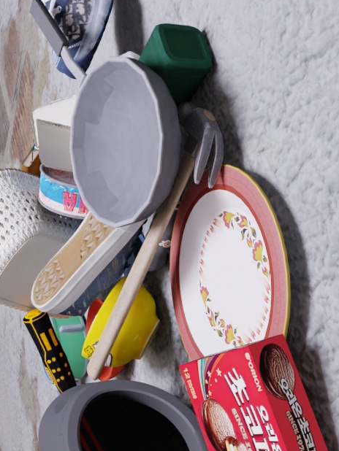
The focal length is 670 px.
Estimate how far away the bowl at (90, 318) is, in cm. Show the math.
Edges: (93, 300), (113, 377)
Physical span ≈ 11.7 cm
Apparent span = √((113 - 93)² + (377 - 300)²) = 80 px
Depth = focal length · physical span / apparent span = 670 · 11.7 / 80 = 98.0 cm
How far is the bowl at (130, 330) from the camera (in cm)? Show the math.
Edges: (125, 277), (85, 358)
Physical span ≈ 11.4 cm
Apparent span = √((125 - 85)² + (358 - 277)²) = 90 px
Depth = focal length · physical span / apparent span = 670 · 11.4 / 90 = 84.9 cm
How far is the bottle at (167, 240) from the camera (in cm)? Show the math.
Edges: (175, 207), (164, 266)
Physical span ≈ 7.1 cm
Apparent span = √((175 - 164)² + (266 - 207)²) = 60 px
Depth = focal length · physical span / apparent span = 670 · 7.1 / 60 = 79.3 cm
